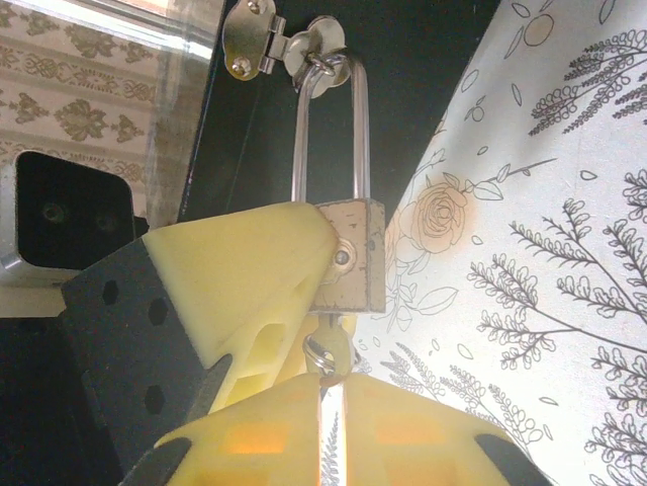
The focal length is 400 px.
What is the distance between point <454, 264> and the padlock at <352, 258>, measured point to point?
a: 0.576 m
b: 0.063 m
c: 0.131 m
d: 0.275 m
b
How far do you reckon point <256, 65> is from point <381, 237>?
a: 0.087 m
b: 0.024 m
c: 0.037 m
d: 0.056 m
d
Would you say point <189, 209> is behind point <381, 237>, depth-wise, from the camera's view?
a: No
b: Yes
b
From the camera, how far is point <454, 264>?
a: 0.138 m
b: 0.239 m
a
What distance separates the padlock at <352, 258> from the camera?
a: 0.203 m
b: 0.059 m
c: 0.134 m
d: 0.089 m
d
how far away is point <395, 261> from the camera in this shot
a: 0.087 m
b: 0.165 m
b
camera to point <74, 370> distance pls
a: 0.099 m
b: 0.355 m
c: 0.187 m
a
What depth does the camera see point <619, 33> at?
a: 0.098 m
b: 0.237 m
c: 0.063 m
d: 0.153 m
a
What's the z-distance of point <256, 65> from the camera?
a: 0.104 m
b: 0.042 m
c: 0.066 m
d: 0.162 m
a
